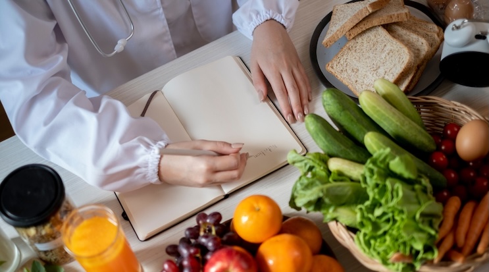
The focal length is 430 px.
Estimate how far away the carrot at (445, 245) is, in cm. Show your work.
Edges: (453, 232), (433, 263)
True span ≈ 4.7 cm
Apparent span = sqrt((453 - 433)^2 + (263 - 232)^2) = 37 px
Distance from the camera = focal length * true span / apparent span = 430 * 4.7 / 37 = 54.6 cm
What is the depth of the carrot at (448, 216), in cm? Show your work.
Edges: (456, 196), (438, 241)
True span ≈ 6.5 cm
Apparent span = sqrt((456 - 438)^2 + (241 - 196)^2) = 48 px
Distance from the camera = focal length * true span / apparent span = 430 * 6.5 / 48 = 58.2 cm
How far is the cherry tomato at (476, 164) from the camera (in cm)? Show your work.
Edges: (468, 166), (483, 162)
True span ≈ 2.3 cm
Apparent span = sqrt((483 - 468)^2 + (166 - 162)^2) = 16 px
Distance from the camera = focal length * true span / apparent span = 430 * 2.3 / 16 = 61.8 cm
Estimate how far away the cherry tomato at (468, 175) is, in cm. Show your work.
Edges: (468, 167), (468, 184)
True span ≈ 2.6 cm
Apparent span = 184 - 167 = 17 px
Distance from the camera = focal length * true span / apparent span = 430 * 2.6 / 17 = 65.8 cm
